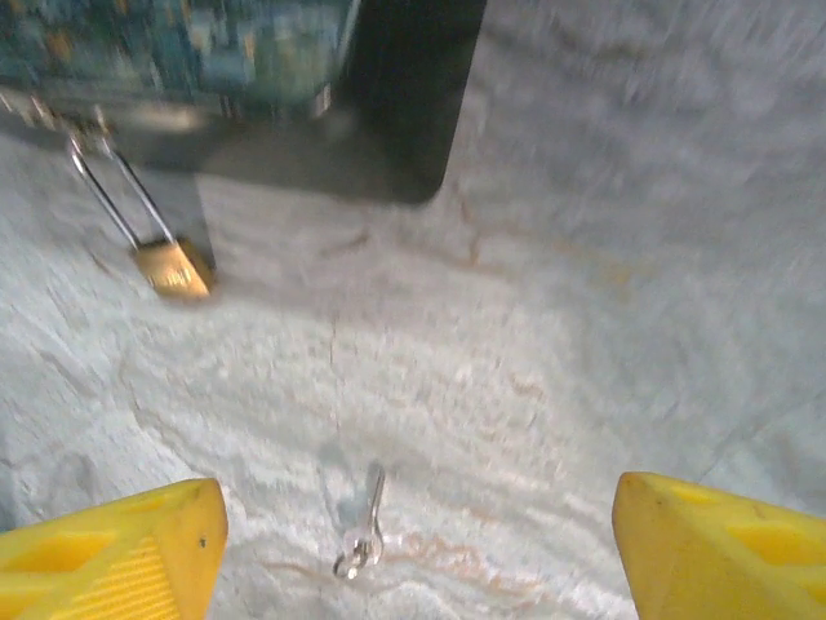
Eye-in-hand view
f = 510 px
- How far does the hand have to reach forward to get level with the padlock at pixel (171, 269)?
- 12.8 centimeters ahead.
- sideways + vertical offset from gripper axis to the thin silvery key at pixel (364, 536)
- Go 2.0 centimeters to the left and 8.6 centimeters down.
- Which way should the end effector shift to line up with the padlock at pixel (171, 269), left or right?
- Left, as far as I can tell.
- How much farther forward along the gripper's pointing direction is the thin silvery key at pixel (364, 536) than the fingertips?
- 6.6 centimeters or so.
